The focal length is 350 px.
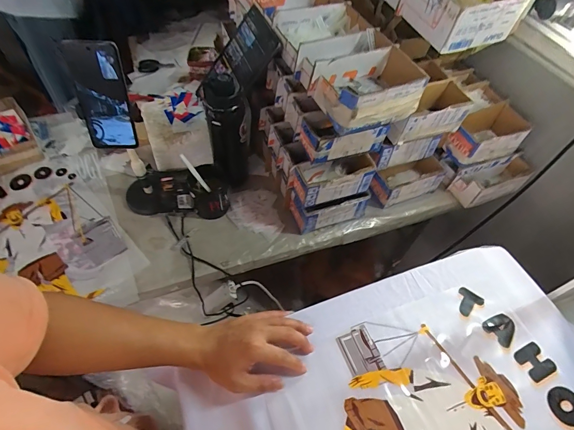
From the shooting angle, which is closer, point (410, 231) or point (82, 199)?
point (82, 199)

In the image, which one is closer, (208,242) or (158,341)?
(158,341)

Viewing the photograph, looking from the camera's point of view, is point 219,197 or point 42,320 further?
point 219,197

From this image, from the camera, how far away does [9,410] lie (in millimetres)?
212

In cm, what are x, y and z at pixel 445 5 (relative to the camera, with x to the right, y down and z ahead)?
(26.2, -34.7, 58.4)

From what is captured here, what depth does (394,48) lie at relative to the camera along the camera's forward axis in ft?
2.10

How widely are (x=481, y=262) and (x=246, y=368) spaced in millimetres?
439

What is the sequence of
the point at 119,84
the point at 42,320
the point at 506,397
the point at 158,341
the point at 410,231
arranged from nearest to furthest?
1. the point at 42,320
2. the point at 158,341
3. the point at 506,397
4. the point at 119,84
5. the point at 410,231

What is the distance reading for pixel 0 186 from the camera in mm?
798

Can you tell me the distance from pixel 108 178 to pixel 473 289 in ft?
2.69

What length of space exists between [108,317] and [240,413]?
210 mm

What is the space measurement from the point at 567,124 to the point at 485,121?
152 millimetres

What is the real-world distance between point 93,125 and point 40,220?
341mm

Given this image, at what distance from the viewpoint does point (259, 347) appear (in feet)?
1.45

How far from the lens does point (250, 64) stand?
2.504 feet

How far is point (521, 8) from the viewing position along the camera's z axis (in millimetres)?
618

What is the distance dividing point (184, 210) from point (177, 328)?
38.0 centimetres

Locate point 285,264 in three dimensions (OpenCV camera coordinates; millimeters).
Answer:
(-9, 227, 1573)

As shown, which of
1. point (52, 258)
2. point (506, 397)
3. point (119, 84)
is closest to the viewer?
point (506, 397)

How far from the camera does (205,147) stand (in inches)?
32.81

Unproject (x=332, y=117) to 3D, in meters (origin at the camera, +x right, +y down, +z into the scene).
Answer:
(0.077, -0.167, 0.592)

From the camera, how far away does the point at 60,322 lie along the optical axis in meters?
0.37

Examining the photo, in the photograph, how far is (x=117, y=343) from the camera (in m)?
0.40
